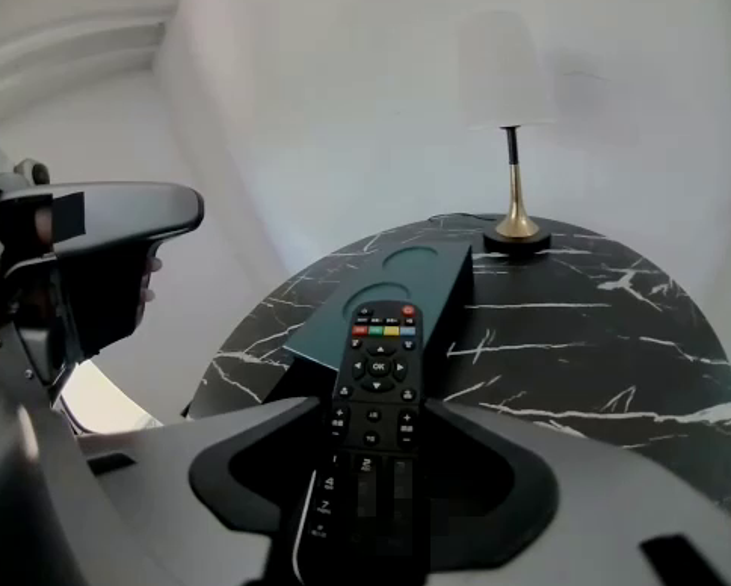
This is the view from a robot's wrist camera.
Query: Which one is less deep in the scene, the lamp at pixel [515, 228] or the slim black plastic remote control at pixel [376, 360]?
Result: The slim black plastic remote control
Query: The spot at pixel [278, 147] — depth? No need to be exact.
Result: 70 centimeters
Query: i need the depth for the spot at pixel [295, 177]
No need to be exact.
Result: 76 centimeters
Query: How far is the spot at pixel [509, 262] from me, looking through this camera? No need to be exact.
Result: 34 centimeters
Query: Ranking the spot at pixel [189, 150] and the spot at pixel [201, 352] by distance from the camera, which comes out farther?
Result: The spot at pixel [201, 352]
